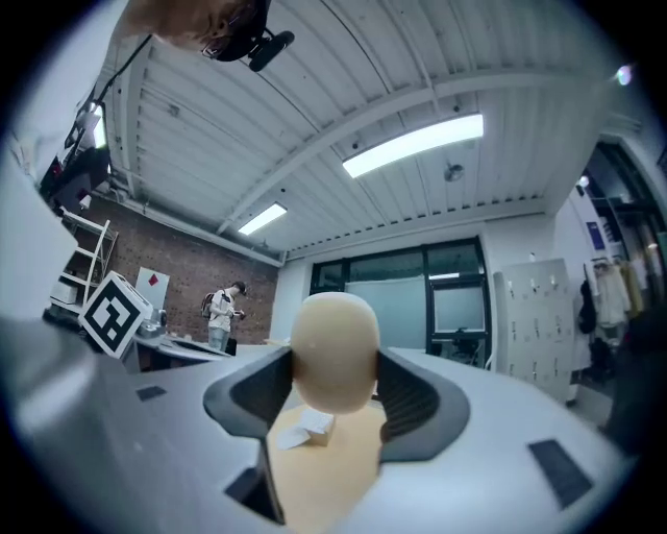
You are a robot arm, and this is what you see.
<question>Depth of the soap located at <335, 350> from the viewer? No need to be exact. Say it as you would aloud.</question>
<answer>eight centimetres</answer>
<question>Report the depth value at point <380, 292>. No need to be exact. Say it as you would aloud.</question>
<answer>two hundred seventy-nine centimetres</answer>
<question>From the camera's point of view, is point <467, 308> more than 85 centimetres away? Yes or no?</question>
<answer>yes</answer>
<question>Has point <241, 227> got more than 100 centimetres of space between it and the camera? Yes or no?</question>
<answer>yes</answer>
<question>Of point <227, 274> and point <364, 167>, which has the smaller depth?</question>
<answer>point <364, 167></answer>
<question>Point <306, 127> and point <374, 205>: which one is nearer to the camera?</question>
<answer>point <306, 127></answer>
